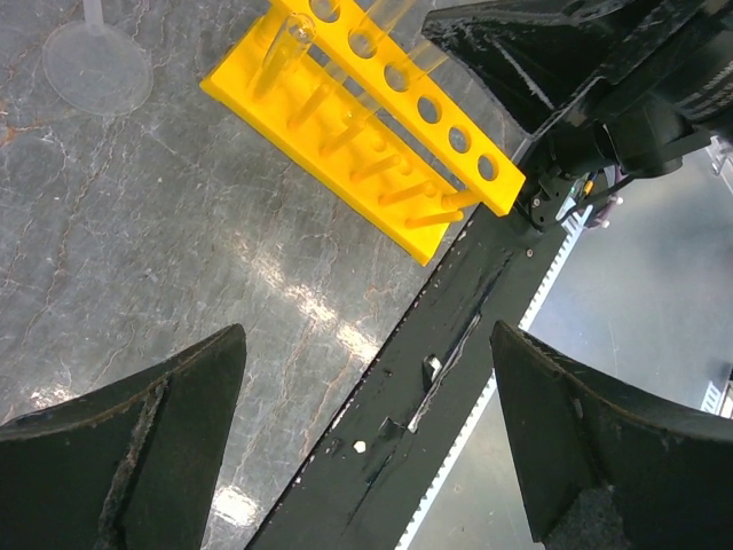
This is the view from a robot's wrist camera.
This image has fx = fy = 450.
Prompt: Tell me the distance from the camera to point (384, 143).
Response: 0.390 m

Prompt: How far away does point (115, 154) sit from the point where this was shot?
Response: 0.303 m

Prompt: Compare the depth of point (312, 126) and point (488, 52); which is closer to the camera?
Response: Point (488, 52)

Prompt: Give me the depth of point (244, 83).
Response: 0.335 m

Prompt: From the camera's point of view, is point (408, 73) more than 0.6 m away?
Response: No

Prompt: Work out how far point (93, 21) is from the camera's viewpoint.
Response: 0.301 m

